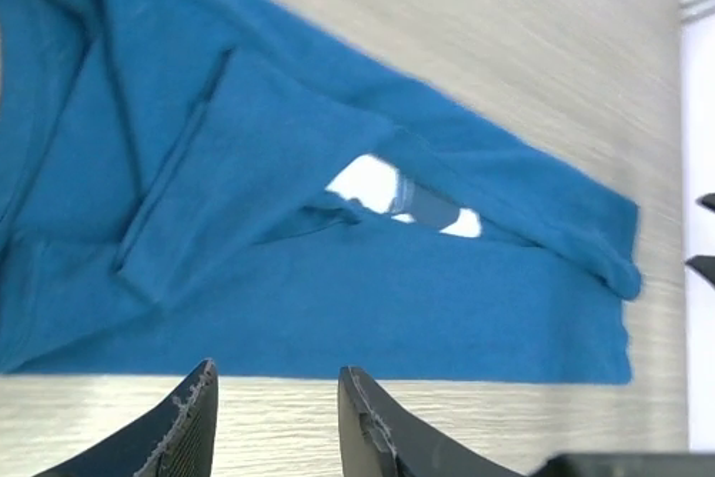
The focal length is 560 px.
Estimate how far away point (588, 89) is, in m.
0.589
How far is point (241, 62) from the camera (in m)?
0.336
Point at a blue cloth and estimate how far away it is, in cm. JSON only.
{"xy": [147, 223], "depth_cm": 29.5}
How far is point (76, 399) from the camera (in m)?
0.274
